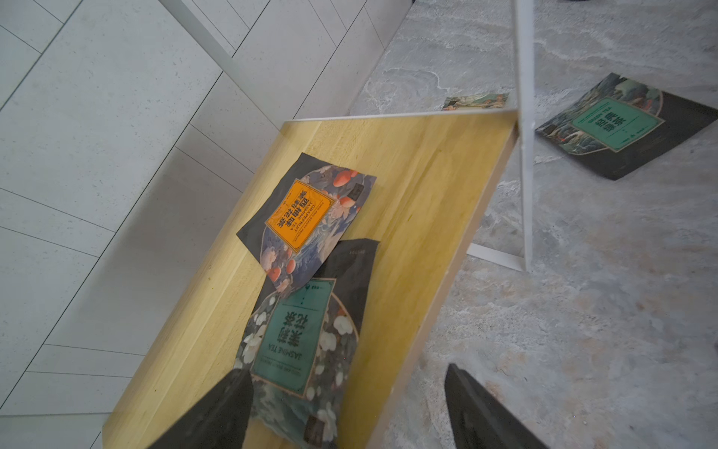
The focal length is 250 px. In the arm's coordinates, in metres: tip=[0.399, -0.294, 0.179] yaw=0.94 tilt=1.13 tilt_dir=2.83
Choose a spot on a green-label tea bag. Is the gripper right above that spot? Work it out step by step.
Green-label tea bag: at (300, 340)
Going straight down, the gripper lands at: (351, 378)
Error right in the picture ~ -0.025 m
Error up in the picture ~ 0.015 m
Picture right, in the arm's axes = (cos(yaw), sin(yaw)) = (cos(0.94), sin(0.94)) = (0.590, 0.808)
Picture up, in the arm's axes = (-sin(yaw), cos(yaw)) = (-0.808, 0.590)
Move = error right * picture right + error up * picture up = -0.025 * (0.590, 0.808) + 0.015 * (-0.808, 0.590) = (-0.027, -0.011) m
Goal = tip + move = (0.399, -0.294) + (-0.027, -0.011) = (0.372, -0.305) m
Length of the move = sqrt((-0.027)**2 + (-0.011)**2) = 0.029 m
Lined up (within 0.02 m)? 0.029 >= 0.02, so no
